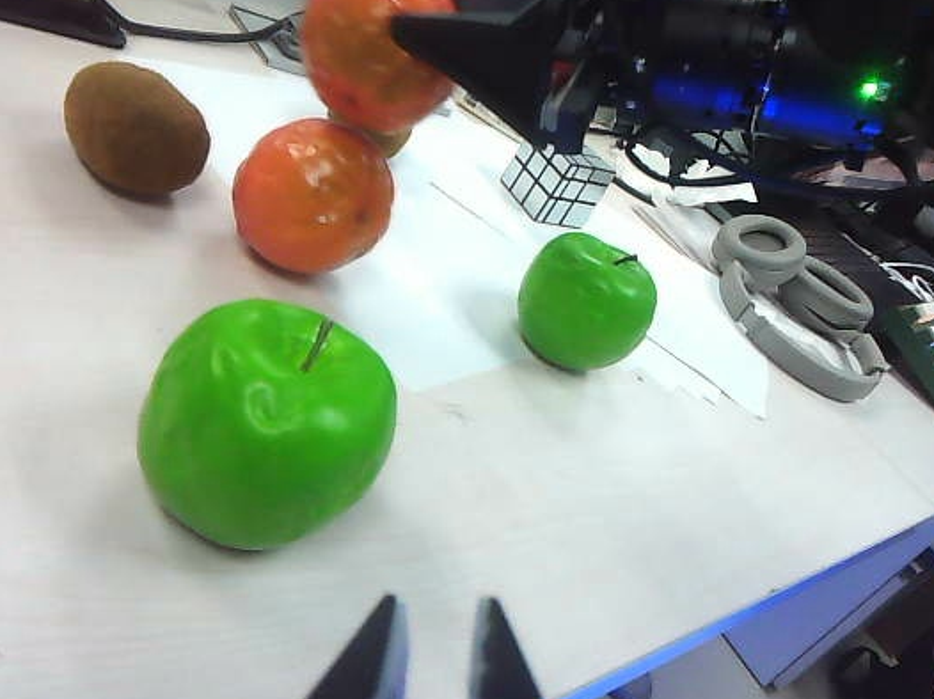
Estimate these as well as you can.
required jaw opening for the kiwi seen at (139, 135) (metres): 0.07
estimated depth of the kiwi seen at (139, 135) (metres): 0.37
